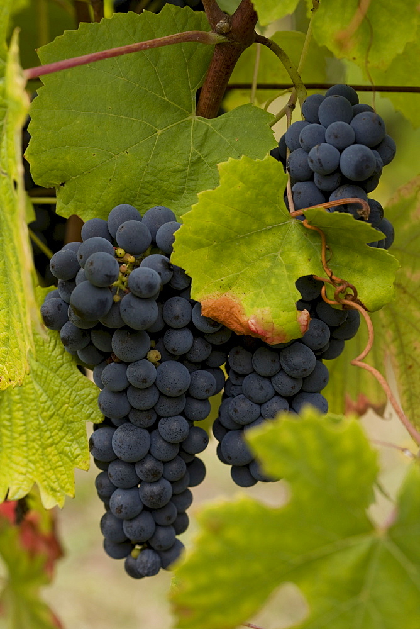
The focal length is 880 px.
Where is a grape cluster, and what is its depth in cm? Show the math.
Position in the image: (139, 375)
Opposite edges: (121, 207), (156, 572)
Size in the image = √((156 − 121)² + (572 − 207)²) = 367 px
True size ≈ 14.5 cm
Distance = focal length × true size ÷ size in the image = 880 × 14.5 ÷ 367 = 34.8 cm
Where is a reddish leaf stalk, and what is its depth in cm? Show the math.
Position in the image: (123, 51)
Opposite edges: (23, 72), (223, 36)
Size in the image = √((223 − 23)² + (72 − 36)²) = 203 px
True size ≈ 7.4 cm
Distance = focal length × true size ÷ size in the image = 880 × 7.4 ÷ 203 = 32.1 cm
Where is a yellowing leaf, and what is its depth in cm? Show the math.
Position in the image: (271, 253)
Opposite edges: (178, 230), (392, 283)
Size in the image = √((392 − 178)² + (283 − 230)²) = 220 px
True size ≈ 8.3 cm
Distance = focal length × true size ÷ size in the image = 880 × 8.3 ÷ 220 = 33.2 cm
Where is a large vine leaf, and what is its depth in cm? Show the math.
Position in the image: (134, 120)
Opposite edges: (32, 133), (270, 114)
Size in the image = √((270 − 32)² + (133 − 114)²) = 239 px
True size ≈ 9.8 cm
Distance = focal length × true size ÷ size in the image = 880 × 9.8 ÷ 239 = 36.1 cm
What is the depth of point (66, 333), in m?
0.346
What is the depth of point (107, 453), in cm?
35.7
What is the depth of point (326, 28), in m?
0.330
